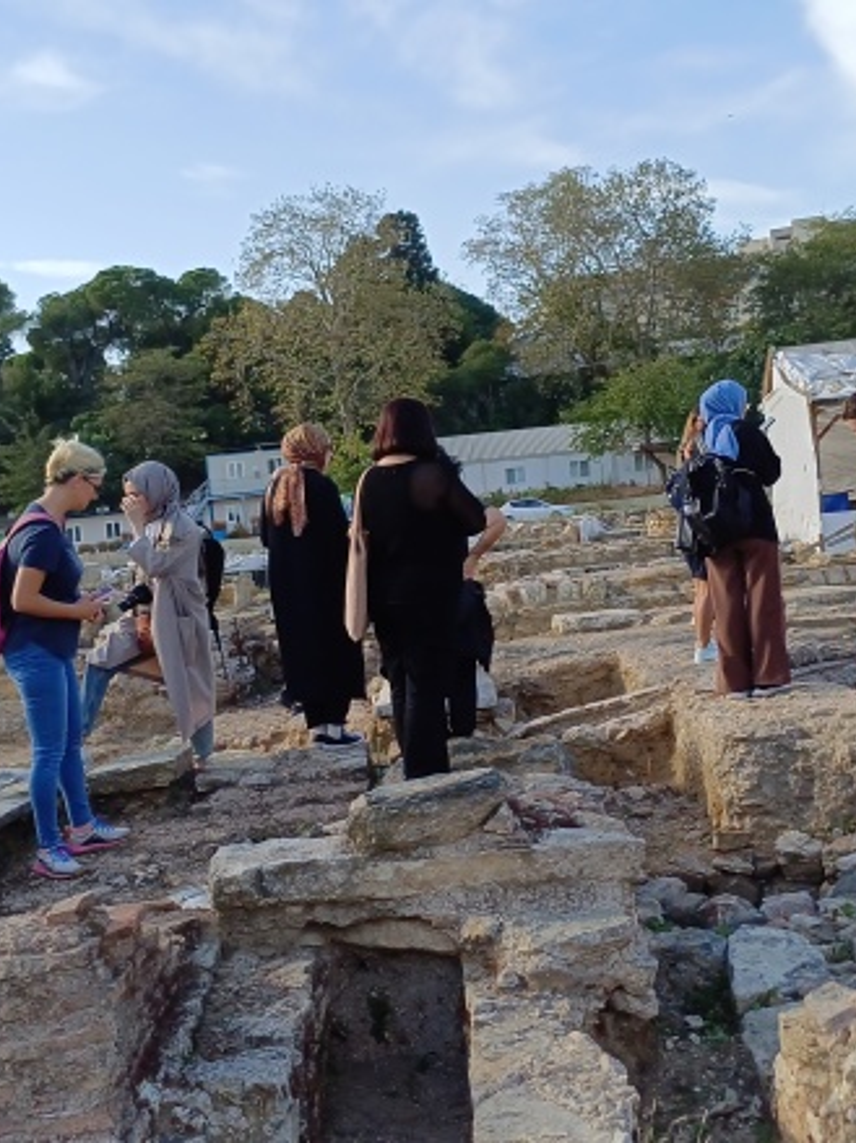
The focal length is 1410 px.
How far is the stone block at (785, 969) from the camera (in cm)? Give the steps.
Edge pixels: (727, 973), (831, 973)
Actual span: about 28.8 cm
Span in pixels = 831 - 727 = 104 px
Depth = focal length * actual span / span in pixels = 1410 * 28.8 / 104 = 390.5 cm
